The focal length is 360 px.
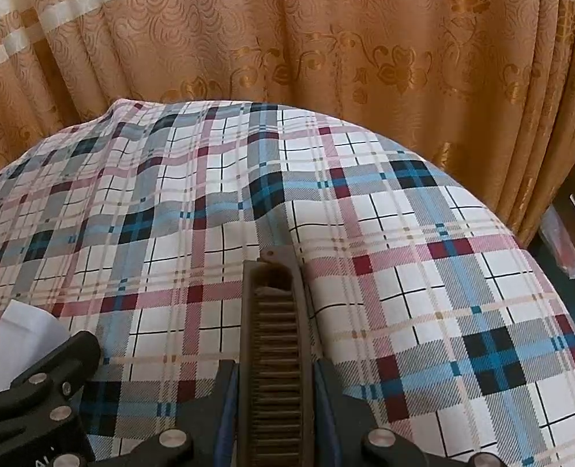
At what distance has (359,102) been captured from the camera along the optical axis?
53.7 cm

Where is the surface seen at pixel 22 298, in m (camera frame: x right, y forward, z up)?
(-0.158, 0.167, -0.034)

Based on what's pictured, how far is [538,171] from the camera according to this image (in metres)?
0.532

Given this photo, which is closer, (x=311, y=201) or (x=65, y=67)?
(x=311, y=201)

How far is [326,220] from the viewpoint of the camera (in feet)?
0.551

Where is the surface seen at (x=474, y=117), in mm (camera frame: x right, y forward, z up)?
(331, 547, 215)

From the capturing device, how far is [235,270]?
161 mm

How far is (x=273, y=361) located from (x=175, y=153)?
169mm

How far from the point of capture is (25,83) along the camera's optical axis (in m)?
0.390

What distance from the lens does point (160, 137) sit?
9.75 inches

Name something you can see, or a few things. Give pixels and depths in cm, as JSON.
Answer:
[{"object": "brown comb", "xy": [275, 390], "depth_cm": 10.4}]

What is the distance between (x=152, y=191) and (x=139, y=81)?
0.974ft

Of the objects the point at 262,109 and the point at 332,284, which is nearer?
the point at 332,284

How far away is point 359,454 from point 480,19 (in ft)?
2.025

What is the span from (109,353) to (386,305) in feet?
0.396

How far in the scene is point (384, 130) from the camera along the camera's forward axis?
56.6 cm

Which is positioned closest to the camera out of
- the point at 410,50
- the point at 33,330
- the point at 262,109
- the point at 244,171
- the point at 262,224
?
the point at 33,330

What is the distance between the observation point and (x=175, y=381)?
12.5 cm
